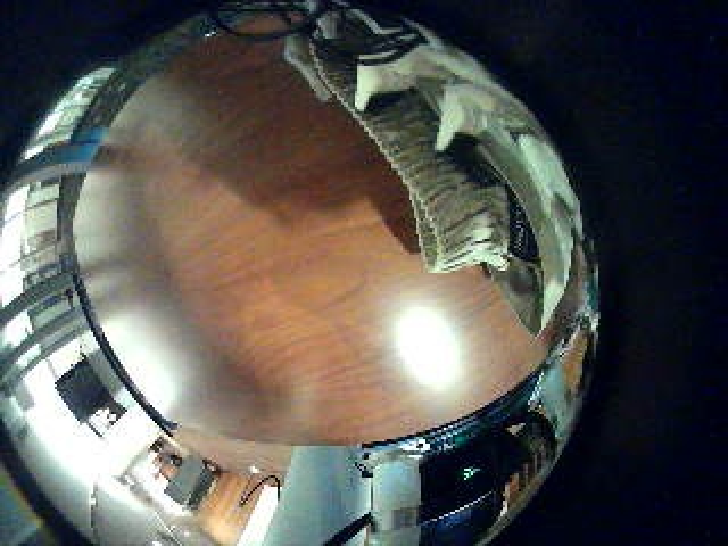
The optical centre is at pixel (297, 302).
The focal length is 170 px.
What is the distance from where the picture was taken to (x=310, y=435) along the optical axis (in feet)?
0.558

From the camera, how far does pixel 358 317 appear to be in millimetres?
106

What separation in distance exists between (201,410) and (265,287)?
0.245 m

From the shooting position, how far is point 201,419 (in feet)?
0.776

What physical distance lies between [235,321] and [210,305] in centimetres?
2.6

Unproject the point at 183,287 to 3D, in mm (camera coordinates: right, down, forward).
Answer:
(-100, -13, 134)

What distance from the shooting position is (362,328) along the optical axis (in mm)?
108

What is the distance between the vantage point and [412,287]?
0.090m

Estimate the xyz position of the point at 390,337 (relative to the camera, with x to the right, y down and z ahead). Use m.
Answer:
(0.064, 0.024, 0.105)

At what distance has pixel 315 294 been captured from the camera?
10.7 cm

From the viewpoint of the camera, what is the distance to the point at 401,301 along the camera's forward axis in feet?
0.311

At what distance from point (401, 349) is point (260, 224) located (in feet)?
0.415

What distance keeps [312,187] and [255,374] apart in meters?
0.153

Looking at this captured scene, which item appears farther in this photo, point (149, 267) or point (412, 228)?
point (149, 267)

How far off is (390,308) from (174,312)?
0.617ft

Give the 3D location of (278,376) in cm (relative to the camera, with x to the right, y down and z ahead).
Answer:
(-1.5, 6.5, 14.2)

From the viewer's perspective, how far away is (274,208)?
94mm

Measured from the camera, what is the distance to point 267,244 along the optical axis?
0.338 feet

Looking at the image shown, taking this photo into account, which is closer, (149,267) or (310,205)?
(310,205)

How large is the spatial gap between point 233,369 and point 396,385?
0.486 feet

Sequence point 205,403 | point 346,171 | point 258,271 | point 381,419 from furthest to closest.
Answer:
point 205,403, point 381,419, point 258,271, point 346,171

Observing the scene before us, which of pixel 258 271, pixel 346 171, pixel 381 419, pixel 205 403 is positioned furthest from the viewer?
pixel 205 403

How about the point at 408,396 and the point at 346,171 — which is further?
the point at 408,396
